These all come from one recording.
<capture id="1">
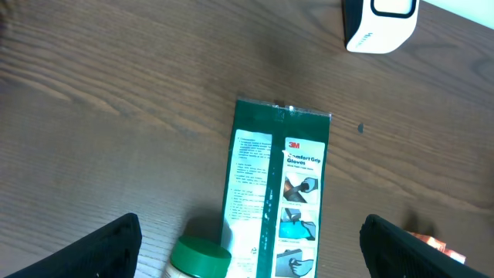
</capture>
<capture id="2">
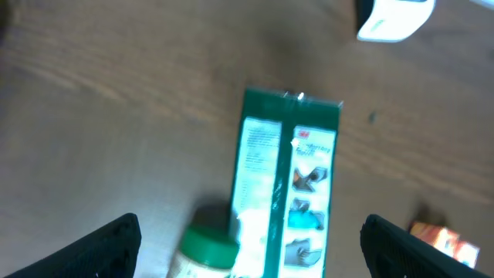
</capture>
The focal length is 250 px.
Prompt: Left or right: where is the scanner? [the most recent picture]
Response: Right

